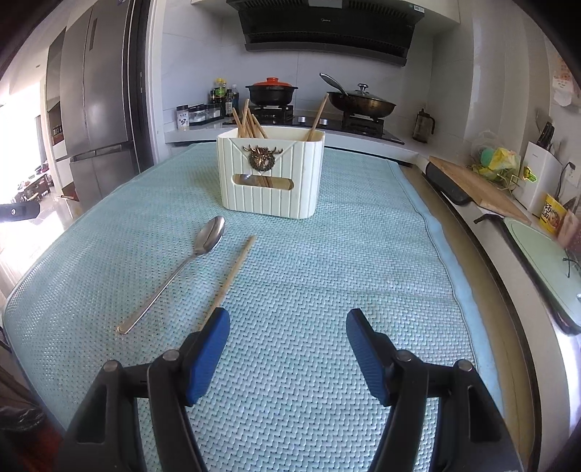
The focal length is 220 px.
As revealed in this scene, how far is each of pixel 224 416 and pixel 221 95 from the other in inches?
54.16

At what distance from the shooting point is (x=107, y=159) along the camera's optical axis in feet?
2.728

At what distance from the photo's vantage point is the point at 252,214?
0.361m

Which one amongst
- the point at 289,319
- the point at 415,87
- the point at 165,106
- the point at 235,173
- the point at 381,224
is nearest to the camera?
the point at 289,319

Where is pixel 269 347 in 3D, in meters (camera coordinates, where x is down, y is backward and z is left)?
(0.087, -0.187, 0.016)

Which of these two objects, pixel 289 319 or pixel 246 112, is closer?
pixel 289 319

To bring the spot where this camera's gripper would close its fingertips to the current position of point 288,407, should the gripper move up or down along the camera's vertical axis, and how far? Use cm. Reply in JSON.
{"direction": "down", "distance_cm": 8.6}

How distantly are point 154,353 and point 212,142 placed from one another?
31.73 inches

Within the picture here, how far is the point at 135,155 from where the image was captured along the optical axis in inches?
30.97

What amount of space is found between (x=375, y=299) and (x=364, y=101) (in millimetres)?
847

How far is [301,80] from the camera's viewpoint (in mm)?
1005

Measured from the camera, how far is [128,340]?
0.552 feet

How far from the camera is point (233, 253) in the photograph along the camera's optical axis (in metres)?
0.282

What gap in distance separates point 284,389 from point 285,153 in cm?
27.7

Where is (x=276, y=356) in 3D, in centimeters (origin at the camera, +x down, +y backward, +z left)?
(9.2, -18.0, 0.9)

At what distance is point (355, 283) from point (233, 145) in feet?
0.822

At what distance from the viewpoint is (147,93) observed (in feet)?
1.945

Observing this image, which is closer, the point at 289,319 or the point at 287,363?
the point at 287,363

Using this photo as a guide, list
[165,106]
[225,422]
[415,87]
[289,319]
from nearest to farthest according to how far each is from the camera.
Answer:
1. [225,422]
2. [289,319]
3. [165,106]
4. [415,87]

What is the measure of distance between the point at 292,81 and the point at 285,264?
1.243 meters

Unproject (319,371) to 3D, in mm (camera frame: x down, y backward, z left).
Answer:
(103, -169, -27)

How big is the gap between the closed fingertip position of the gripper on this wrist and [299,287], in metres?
0.115

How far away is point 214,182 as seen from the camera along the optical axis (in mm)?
459

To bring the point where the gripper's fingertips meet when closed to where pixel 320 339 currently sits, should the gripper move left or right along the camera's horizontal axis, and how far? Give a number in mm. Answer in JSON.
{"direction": "right", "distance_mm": 30}

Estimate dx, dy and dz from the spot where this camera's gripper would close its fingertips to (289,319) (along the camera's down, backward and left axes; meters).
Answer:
(0.030, -0.081, -0.001)

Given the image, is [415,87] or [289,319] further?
[415,87]

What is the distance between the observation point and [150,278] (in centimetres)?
23.8
